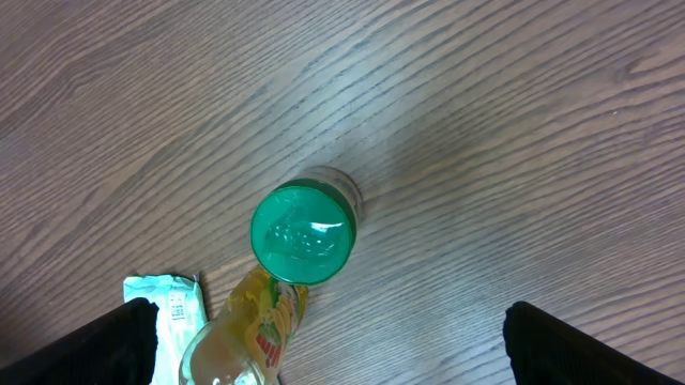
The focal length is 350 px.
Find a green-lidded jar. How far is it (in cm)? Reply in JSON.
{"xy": [305, 218], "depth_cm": 21.1}
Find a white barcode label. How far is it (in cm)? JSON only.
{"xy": [177, 298], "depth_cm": 30.7}
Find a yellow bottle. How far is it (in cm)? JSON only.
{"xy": [233, 356], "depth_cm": 20.9}
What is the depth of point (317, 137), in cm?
28.4
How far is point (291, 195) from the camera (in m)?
0.209
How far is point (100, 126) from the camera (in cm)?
30.6
